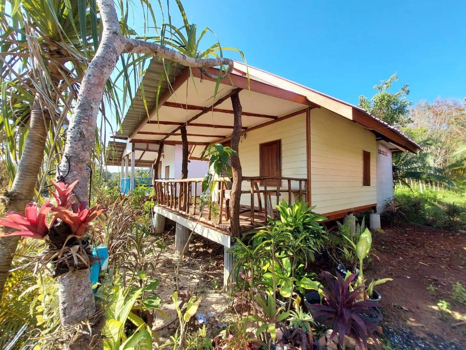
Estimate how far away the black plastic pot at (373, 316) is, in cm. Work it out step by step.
Endpoints: (360, 315), (383, 315)
Real size ≈ 28.3 cm
Size in the image = 383 - 360 = 23 px
Focal length ≈ 190 px
Distance from the camera = focal length × real size / size in the image = 190 × 28.3 / 23 = 233.8 cm
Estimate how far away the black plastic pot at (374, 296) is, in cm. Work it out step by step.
Endpoints: (377, 291), (371, 301)
Real size ≈ 17.8 cm
Size in the image = √((377 - 371)² + (301 - 291)²) = 12 px
Distance from the camera = focal length × real size / size in the image = 190 × 17.8 / 12 = 281.8 cm
